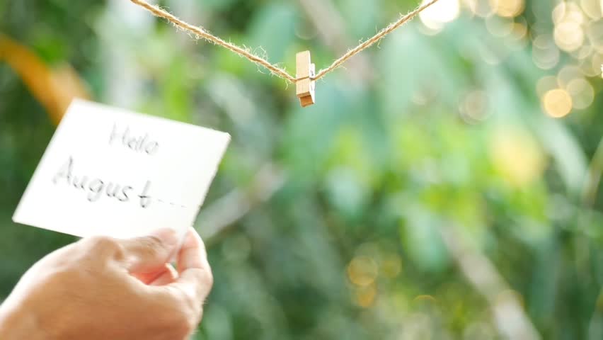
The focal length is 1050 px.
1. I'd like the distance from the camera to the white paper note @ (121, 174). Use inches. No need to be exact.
about 24 inches
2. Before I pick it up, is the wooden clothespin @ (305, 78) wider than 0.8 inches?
no
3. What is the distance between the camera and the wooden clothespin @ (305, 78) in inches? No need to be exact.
about 23 inches
